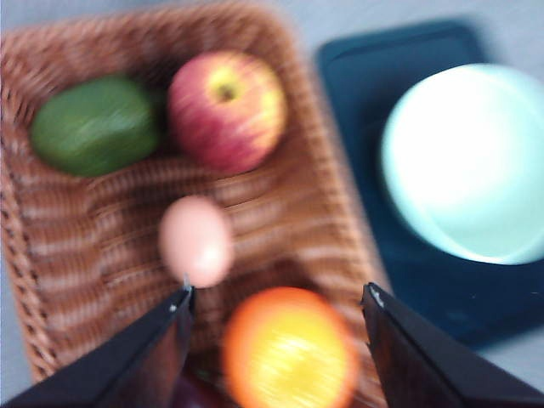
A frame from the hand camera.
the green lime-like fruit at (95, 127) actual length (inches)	2.9
